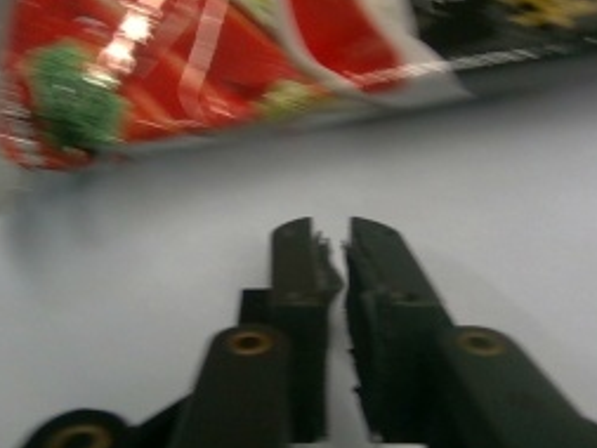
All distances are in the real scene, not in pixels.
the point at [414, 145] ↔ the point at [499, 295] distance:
4.7 centimetres
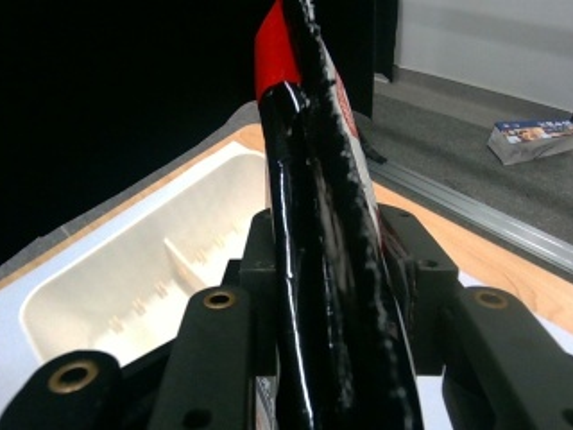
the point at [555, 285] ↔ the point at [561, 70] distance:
129.9 centimetres
